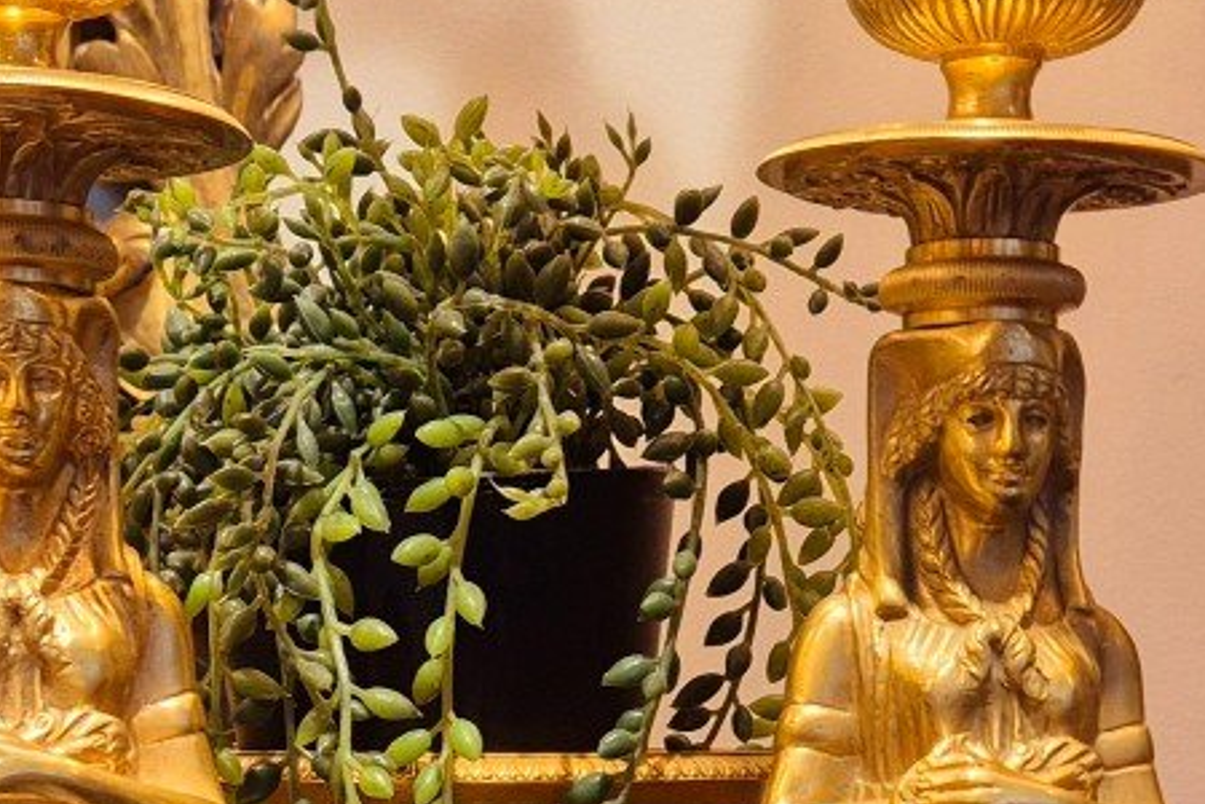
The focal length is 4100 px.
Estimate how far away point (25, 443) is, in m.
0.466
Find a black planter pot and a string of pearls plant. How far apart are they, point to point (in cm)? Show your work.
Black planter pot: pixel (542, 607), depth ~ 58.5 cm
String of pearls plant: pixel (394, 489), depth ~ 57.4 cm
Difference across the image ~ 2.6 cm
Depth difference = 58.5 - 57.4 = 1.1 cm
Total distance = sqrt(difference across the image**2 + depth difference**2) = sqrt(2.6**2 + 1.1**2) = 2.8 cm
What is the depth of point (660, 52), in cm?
79.3
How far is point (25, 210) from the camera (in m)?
0.467
